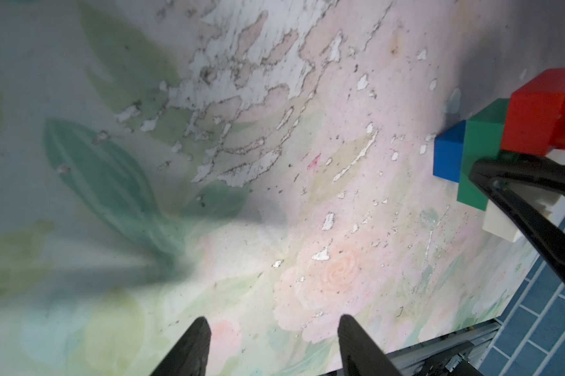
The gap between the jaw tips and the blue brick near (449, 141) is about 16.5 cm.
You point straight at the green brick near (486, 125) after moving 12.8 cm right and 6.3 cm up.
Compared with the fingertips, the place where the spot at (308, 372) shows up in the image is lower.
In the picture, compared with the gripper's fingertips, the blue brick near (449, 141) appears higher.
